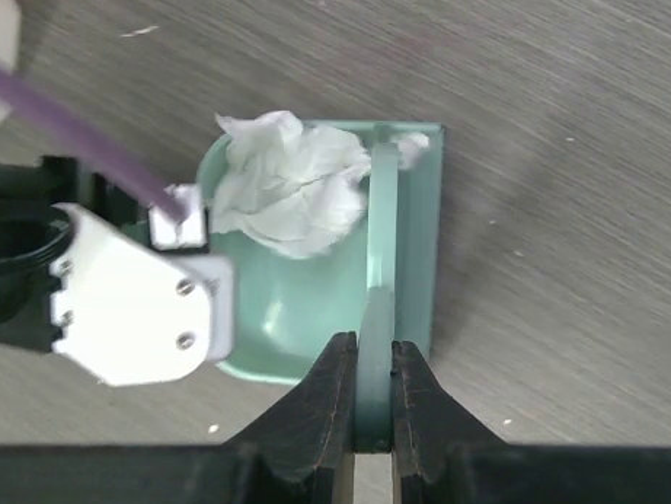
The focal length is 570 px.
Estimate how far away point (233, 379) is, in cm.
33.6
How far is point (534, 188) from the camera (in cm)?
29.7
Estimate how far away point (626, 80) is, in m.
0.28
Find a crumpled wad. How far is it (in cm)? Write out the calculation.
Pixel: (290, 187)
Edge pixels: (285, 255), (296, 118)
Apparent size = √((296 − 285)² + (255 − 118)²) = 137 px
Real size ≈ 7.1 cm
Distance from the camera = focal length × real size ÷ apparent size = 570 × 7.1 ÷ 137 = 29.5 cm
